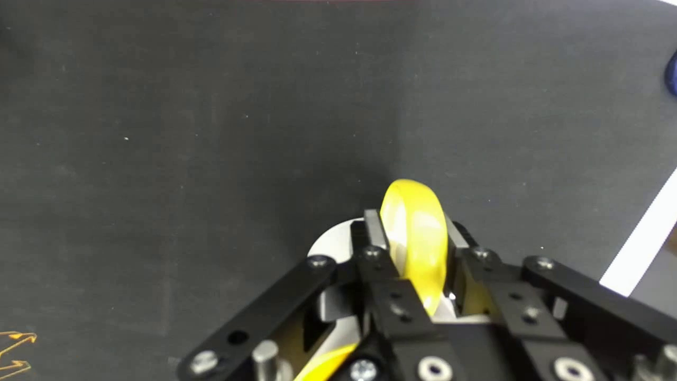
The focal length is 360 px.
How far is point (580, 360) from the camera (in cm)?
7.1
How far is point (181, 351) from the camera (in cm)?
25.8
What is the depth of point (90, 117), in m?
0.19
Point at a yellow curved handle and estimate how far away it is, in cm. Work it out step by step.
Pixel: (412, 213)
Opposite edges: (403, 179), (436, 308)
Size in pixels = sqrt((436 - 403)^2 + (308 - 179)^2) = 133 px
True size ≈ 5.7 cm
Depth = focal length * true size / size in pixels = 360 * 5.7 / 133 = 15.4 cm
